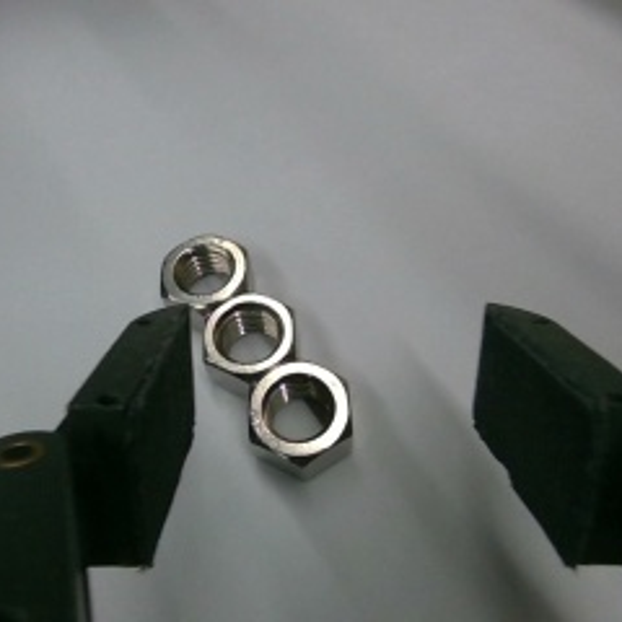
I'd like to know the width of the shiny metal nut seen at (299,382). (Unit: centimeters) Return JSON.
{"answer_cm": 2.1}
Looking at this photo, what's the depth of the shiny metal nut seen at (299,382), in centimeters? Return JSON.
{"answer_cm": 12.2}
